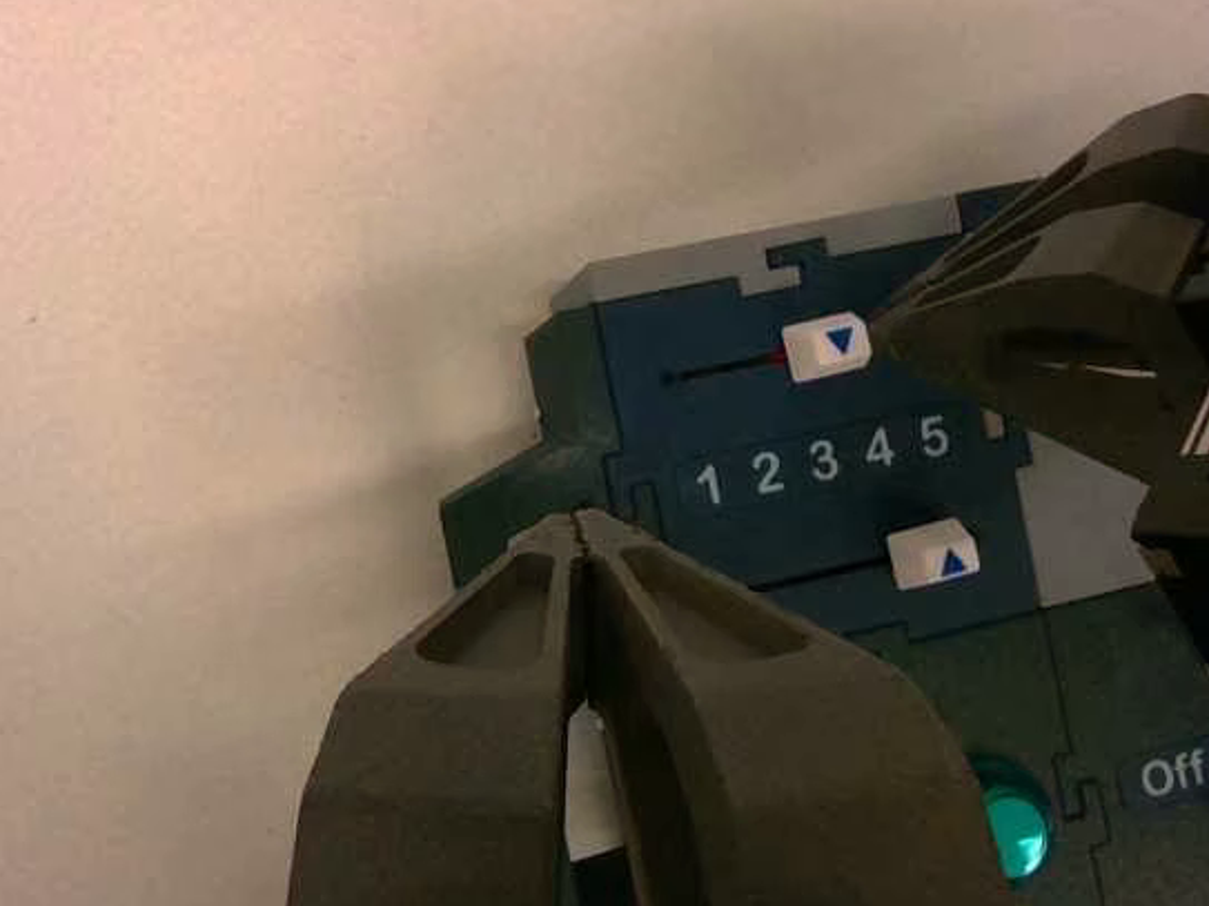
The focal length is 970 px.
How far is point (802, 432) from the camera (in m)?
0.243
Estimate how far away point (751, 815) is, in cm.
7.0
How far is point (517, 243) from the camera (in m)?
0.326
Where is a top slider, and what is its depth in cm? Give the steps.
Location: (824, 348)
Endpoints: (784, 357), (868, 336)
Size in pixels = √((868 − 784)² + (357 − 336)²) = 87 px
Physical size ≈ 2.0 cm
Depth = focal length × physical size ÷ size in pixels = 970 × 2.0 ÷ 87 = 22.3 cm
